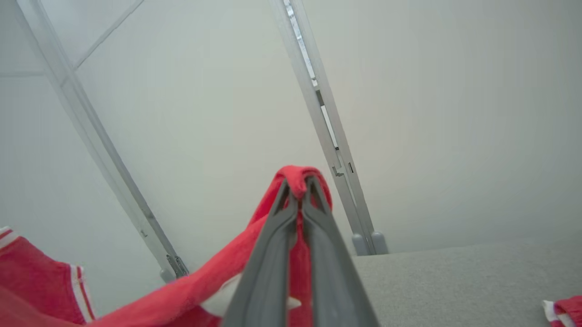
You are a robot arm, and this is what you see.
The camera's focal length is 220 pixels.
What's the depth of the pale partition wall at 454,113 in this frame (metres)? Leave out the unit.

0.568

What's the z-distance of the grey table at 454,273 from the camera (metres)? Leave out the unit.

0.373

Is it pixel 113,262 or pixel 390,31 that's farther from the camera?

pixel 113,262

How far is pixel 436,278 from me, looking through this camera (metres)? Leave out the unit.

0.374

